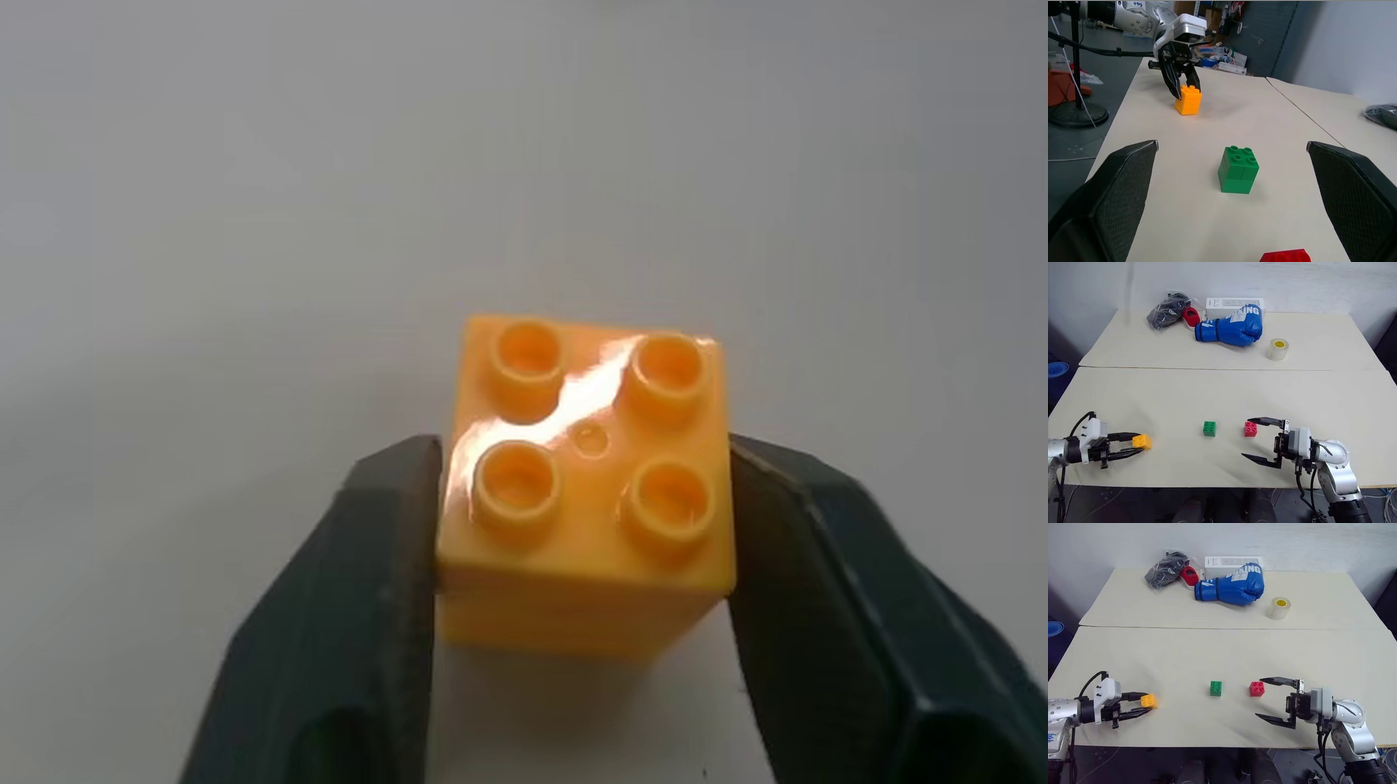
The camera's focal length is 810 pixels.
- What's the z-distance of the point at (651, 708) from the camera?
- 0.096 meters.
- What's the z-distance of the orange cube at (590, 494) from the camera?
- 0.087 meters.
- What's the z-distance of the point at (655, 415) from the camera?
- 0.091 meters.
